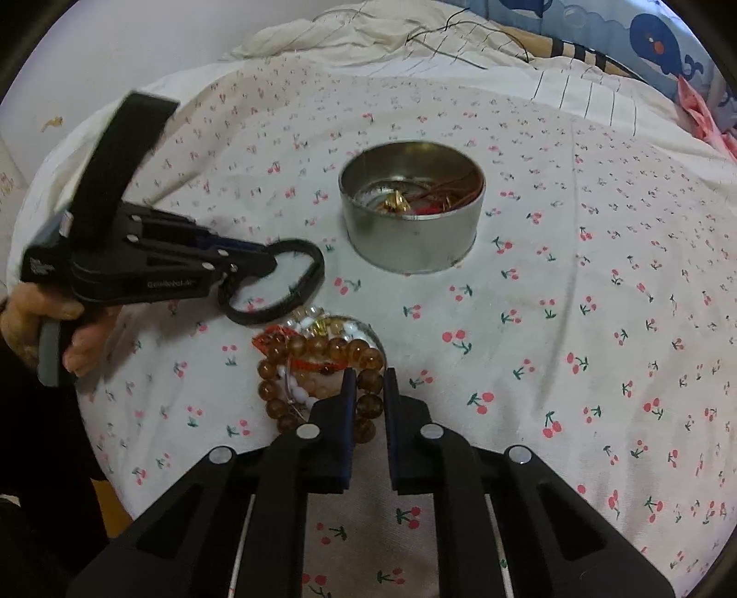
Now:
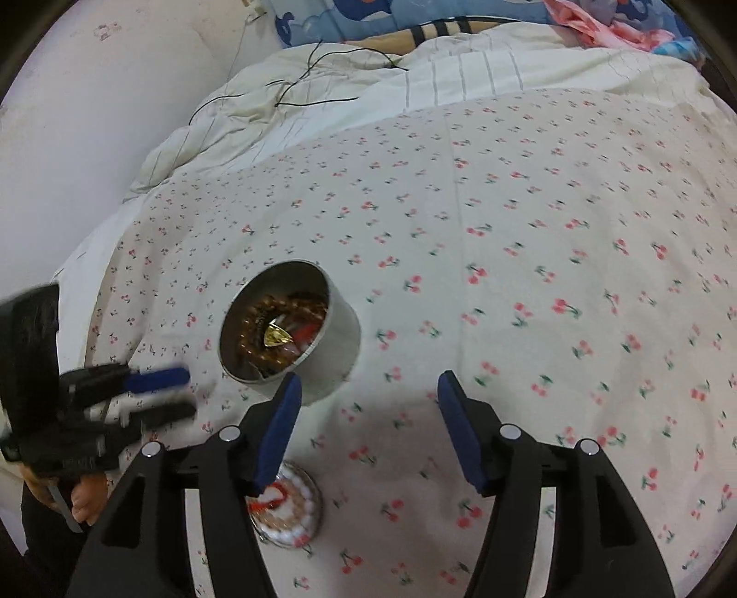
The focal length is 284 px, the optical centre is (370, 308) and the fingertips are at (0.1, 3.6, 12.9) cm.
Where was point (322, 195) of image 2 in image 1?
[449, 123]
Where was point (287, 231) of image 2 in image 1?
[410, 134]
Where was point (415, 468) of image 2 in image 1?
[514, 365]
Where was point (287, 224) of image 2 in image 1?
[409, 129]
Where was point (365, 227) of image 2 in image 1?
[490, 163]
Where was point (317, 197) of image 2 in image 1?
[443, 122]
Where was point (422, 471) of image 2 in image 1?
[519, 372]
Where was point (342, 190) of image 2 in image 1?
[470, 128]
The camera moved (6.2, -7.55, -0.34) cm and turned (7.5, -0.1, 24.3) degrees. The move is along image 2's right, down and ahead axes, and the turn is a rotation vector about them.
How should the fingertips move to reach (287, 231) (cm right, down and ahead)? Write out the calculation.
Match in image 1: (410, 134)
Lens distortion: noticeable, but triangulation still works here
Without the rotation = (410, 134) rotated by (-7.5, 0.1, -24.3) degrees = (345, 180)
Parallax in x = 345 - 287 = 58 px
Pixels from centre = 345 - 370 = -25 px
Depth = (focal length · move right - pixels from centre · move ahead) / parallax = (284 · 6.2 - (-25) · (-0.34)) / 58 = (1760.8 - 8.5) / 58 = 1752.3 / 58 = 30.2 cm
Right of the camera ≈ -9.3 cm
Down from the camera ≈ -8.7 cm
Offset = (right, down, depth) - fingertips = (-9.3, -8.7, 30.2) - (0.1, 3.6, 12.9) = (-9.4, -12.3, 17.3) cm
Between the fingers? no
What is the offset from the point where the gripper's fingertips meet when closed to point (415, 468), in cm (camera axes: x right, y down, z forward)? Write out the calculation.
Match in image 1: (514, 365)
Lens distortion: too large to triangulate
Depth by eye ≈ 13.9 cm
Right of the camera ≈ 2.6 cm
Down from the camera ≈ 8.9 cm
Offset = (right, down, depth) - fingertips = (2.6, 8.9, 13.9) - (0.1, 3.6, 12.9) = (2.5, 5.3, 1.0) cm
Between the fingers? no
